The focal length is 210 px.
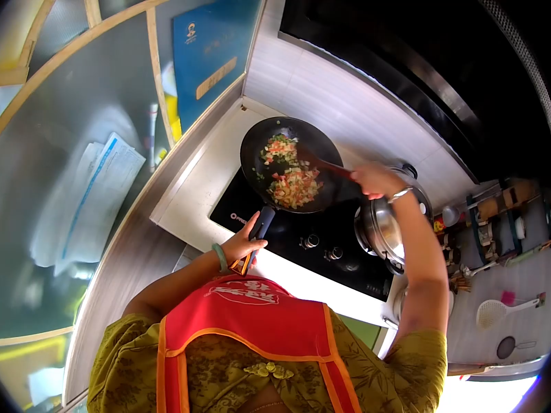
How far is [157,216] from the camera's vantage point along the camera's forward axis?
588 mm

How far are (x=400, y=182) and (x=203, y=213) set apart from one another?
55.8cm

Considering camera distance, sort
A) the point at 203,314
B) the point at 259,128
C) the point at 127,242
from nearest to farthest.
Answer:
the point at 203,314
the point at 127,242
the point at 259,128

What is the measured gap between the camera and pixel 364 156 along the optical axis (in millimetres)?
867

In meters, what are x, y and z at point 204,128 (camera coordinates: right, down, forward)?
(-0.232, -0.254, 0.630)

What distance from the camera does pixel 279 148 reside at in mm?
702

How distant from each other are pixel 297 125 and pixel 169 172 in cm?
45.5

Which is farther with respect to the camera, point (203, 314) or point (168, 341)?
point (203, 314)

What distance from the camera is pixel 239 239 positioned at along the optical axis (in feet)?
1.487

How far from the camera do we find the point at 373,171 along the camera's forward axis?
39.4 cm

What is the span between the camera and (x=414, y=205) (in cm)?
31.9

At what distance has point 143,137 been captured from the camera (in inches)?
14.48

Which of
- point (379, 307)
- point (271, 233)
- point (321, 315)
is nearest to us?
point (321, 315)

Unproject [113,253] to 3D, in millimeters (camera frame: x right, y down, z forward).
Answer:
(-402, 123, 404)

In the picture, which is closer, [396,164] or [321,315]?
[321,315]

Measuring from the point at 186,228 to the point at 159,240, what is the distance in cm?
20.0

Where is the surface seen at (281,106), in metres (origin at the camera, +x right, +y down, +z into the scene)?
(0.027, -0.413, 0.808)

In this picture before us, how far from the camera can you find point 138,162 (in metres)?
0.374

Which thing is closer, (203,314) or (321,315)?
(203,314)

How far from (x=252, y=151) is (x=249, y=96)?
350mm

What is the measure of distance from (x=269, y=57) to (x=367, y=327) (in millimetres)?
1316

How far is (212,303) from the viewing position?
0.748 feet

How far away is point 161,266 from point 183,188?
0.464 m
